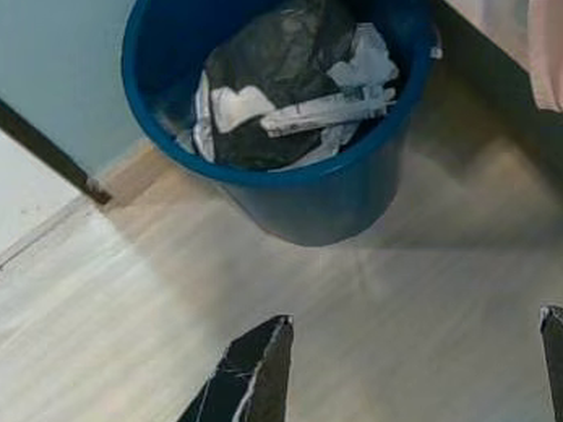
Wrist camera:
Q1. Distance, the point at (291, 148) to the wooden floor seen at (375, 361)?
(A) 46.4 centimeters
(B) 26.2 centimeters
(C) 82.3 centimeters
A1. (B) 26.2 centimeters

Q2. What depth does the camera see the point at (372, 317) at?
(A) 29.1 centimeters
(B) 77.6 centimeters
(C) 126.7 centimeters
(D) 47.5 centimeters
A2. (B) 77.6 centimeters

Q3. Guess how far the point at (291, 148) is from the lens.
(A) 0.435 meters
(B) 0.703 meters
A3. (B) 0.703 meters

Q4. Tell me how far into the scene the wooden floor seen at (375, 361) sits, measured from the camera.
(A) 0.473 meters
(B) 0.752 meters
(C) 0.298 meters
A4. (B) 0.752 meters

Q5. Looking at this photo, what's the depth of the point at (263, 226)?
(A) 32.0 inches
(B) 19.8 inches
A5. (A) 32.0 inches

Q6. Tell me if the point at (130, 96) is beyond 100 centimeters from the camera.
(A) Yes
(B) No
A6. (B) No

